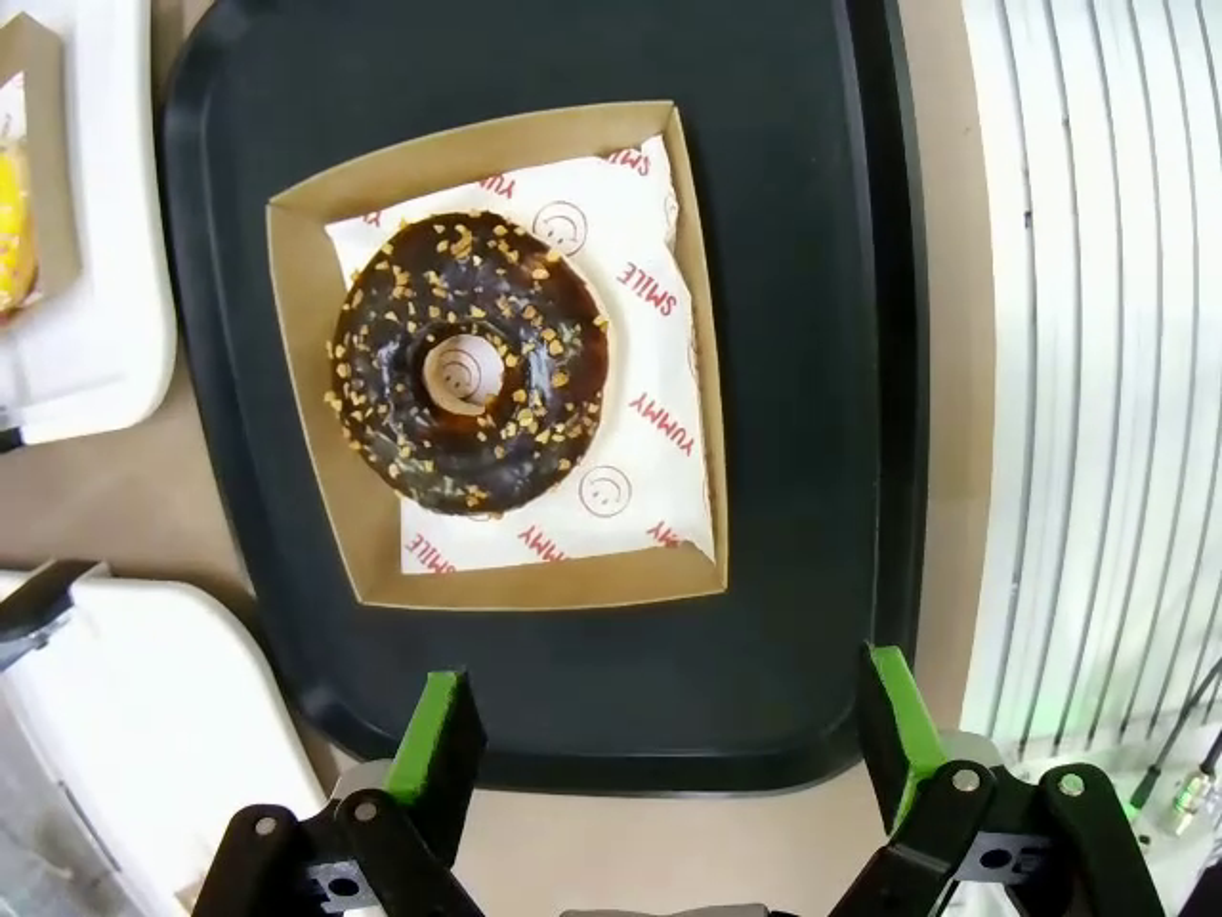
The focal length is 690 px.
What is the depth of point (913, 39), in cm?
17.7
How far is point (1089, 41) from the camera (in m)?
0.257
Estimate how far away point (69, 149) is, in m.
0.224
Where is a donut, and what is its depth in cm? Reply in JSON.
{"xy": [478, 430], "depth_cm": 20.5}
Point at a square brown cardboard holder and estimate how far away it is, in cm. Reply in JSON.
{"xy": [388, 176], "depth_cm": 19.5}
